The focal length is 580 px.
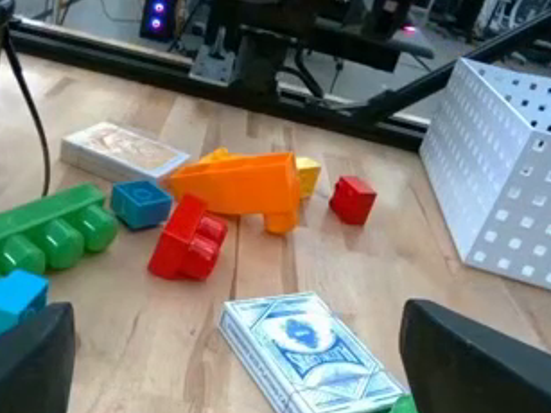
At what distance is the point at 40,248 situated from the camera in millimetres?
329

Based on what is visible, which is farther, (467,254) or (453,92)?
(453,92)

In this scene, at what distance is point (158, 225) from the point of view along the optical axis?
0.425 meters

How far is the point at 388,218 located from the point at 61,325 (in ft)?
1.600

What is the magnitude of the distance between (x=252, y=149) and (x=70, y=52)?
0.924 ft

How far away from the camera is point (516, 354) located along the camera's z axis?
0.086 metres

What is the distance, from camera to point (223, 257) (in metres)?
0.415

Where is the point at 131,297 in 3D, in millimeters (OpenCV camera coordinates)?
(-88, 55, 345)

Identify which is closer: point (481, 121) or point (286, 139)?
point (481, 121)

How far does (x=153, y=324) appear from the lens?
33.0 centimetres

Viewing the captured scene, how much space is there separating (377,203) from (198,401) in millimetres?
339

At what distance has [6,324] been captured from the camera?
259mm

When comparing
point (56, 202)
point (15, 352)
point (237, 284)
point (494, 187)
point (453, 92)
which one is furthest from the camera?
point (453, 92)

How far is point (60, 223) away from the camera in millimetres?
336

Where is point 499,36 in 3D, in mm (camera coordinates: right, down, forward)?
(260, -200, 734)

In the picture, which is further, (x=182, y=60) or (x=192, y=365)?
(x=182, y=60)

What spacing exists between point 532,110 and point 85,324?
0.602 metres

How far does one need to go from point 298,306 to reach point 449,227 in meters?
0.258

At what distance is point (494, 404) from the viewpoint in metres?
0.083

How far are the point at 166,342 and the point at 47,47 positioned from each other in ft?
1.704

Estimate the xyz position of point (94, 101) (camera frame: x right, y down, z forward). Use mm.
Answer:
(-198, -115, 616)

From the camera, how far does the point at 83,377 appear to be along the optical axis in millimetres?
278

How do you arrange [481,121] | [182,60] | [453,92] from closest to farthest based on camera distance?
[481,121] < [453,92] < [182,60]
